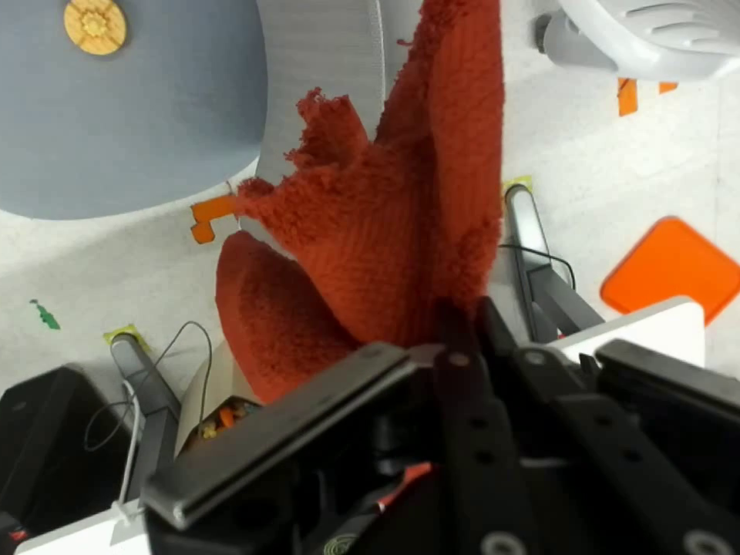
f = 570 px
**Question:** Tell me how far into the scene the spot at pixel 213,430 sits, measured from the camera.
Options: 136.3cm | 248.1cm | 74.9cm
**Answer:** 136.3cm

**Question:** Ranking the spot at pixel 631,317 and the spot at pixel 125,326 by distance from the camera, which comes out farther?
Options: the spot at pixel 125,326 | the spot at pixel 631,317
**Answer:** the spot at pixel 125,326

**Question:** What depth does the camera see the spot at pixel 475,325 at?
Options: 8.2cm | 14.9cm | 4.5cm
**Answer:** 14.9cm

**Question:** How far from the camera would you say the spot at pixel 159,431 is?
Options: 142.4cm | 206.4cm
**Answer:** 142.4cm

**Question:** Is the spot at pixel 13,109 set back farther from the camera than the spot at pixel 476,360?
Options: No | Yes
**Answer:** Yes

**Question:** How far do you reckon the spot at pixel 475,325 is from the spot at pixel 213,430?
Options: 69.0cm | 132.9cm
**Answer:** 132.9cm

